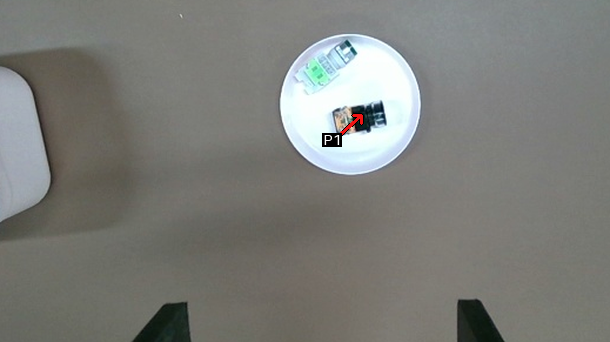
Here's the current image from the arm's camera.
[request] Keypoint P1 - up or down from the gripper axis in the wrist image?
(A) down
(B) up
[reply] (B) up
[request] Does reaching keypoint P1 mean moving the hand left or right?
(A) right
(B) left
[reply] (A) right
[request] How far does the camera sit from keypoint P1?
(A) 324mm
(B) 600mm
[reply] (B) 600mm
